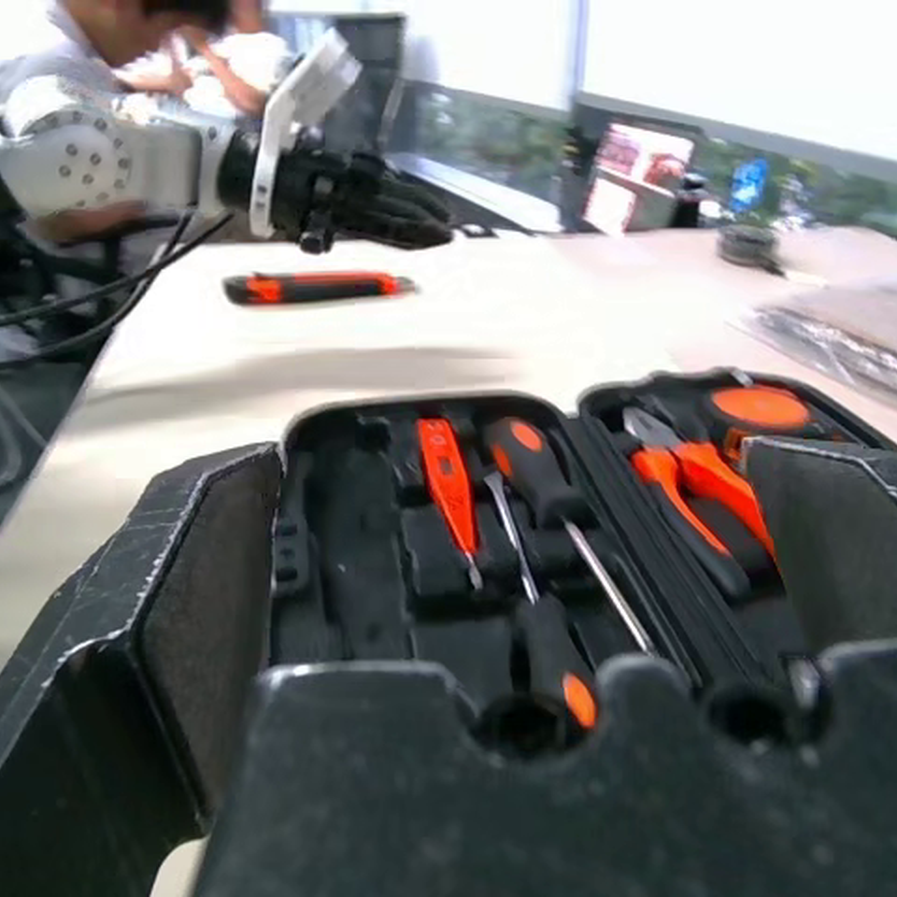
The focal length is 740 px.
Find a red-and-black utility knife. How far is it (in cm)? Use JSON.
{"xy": [314, 284], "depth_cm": 60.4}
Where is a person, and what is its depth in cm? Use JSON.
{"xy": [118, 38], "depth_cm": 107.6}
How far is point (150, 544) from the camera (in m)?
0.066
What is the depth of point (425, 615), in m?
0.271
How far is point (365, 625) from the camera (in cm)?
26.4
